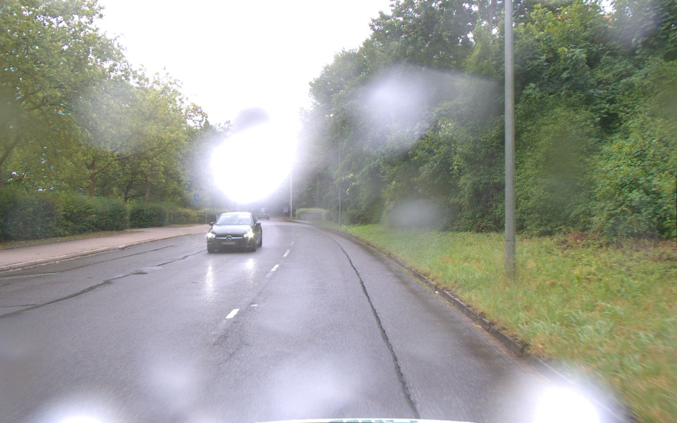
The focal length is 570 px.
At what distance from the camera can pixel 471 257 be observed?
1361 centimetres

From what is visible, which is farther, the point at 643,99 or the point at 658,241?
the point at 643,99

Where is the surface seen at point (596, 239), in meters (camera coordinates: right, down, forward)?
(6.01, 0.71, 13.57)

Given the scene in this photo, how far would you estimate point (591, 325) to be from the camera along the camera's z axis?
5743mm

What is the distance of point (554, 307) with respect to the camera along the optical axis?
23.2 feet

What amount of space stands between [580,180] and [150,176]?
39.7 meters

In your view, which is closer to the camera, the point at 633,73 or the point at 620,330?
the point at 620,330

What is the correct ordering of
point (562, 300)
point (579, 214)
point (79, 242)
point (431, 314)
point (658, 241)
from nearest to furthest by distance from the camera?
point (562, 300), point (431, 314), point (658, 241), point (579, 214), point (79, 242)

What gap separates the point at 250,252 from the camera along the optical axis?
21413 millimetres

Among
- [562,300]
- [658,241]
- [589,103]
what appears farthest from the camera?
[589,103]

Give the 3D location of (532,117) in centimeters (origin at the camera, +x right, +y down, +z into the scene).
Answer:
(651, -298, 1964)

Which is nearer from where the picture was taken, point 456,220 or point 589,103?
point 589,103

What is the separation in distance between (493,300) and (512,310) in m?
0.83

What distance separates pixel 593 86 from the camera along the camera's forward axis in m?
19.5

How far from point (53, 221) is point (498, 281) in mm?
24521

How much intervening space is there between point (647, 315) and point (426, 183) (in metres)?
21.9

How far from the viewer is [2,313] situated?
28.1 feet

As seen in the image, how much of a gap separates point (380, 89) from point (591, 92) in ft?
85.4

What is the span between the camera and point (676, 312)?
231 inches

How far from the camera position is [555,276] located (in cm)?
949

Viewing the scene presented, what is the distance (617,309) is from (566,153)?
1297 cm

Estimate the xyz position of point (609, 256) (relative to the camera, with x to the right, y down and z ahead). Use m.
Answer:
(4.66, 0.82, 10.00)

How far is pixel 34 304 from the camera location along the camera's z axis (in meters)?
9.44
